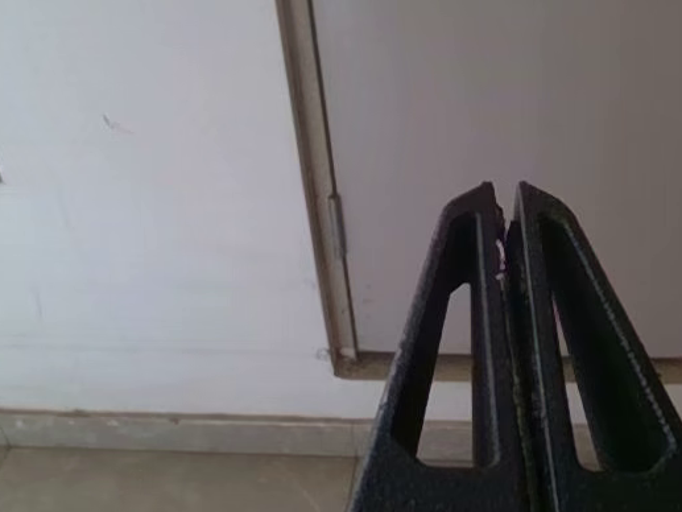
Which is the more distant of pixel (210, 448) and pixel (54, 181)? pixel (210, 448)
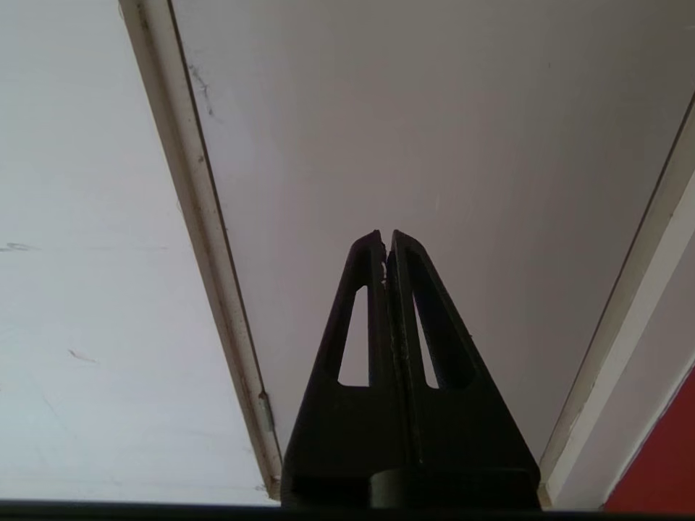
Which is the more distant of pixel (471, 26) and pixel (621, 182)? pixel (621, 182)
